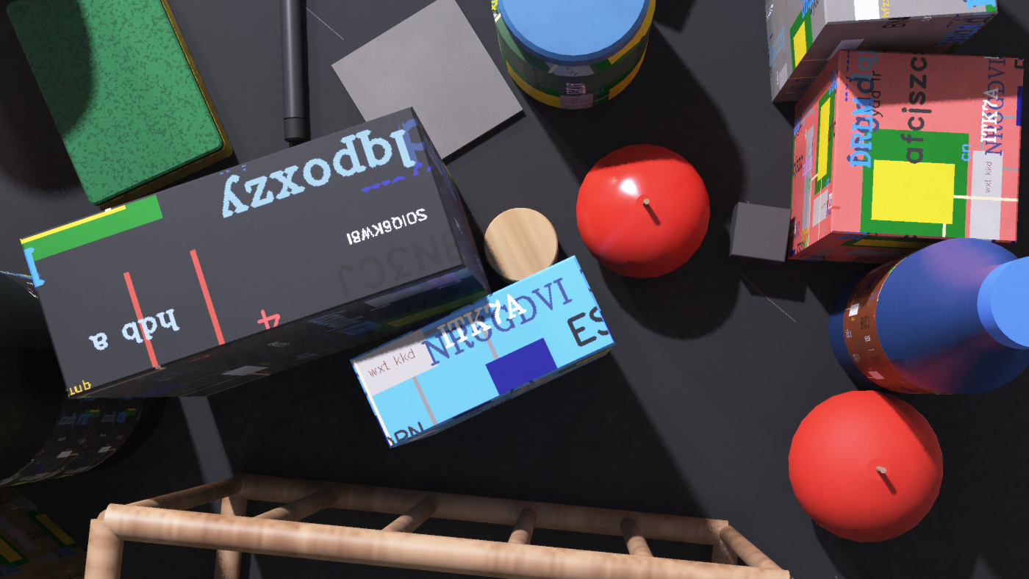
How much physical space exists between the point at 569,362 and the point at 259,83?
27.6 cm

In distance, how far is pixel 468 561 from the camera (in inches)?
20.73

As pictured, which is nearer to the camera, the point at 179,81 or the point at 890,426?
the point at 890,426

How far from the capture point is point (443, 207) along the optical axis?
0.546 meters

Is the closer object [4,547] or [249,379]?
[4,547]

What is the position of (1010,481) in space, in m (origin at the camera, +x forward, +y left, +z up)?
(0.737, -0.231, -0.089)

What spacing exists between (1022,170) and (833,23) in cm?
20.0

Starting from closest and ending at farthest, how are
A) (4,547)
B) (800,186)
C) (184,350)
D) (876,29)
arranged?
(184,350) → (876,29) → (4,547) → (800,186)

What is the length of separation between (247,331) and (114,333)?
1.82 inches

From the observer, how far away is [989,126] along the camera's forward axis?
623mm

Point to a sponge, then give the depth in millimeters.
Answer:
(120,93), 738 millimeters

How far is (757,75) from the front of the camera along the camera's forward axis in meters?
0.754

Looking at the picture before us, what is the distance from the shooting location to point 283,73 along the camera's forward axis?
75.4 cm

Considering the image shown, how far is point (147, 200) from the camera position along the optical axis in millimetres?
550

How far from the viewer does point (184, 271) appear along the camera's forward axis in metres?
0.548

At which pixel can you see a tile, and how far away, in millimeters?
(431, 78), 755 millimeters

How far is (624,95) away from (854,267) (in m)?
0.136

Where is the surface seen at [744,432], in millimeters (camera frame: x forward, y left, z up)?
(743, -108, -67)

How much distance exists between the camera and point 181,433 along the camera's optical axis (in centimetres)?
75.3
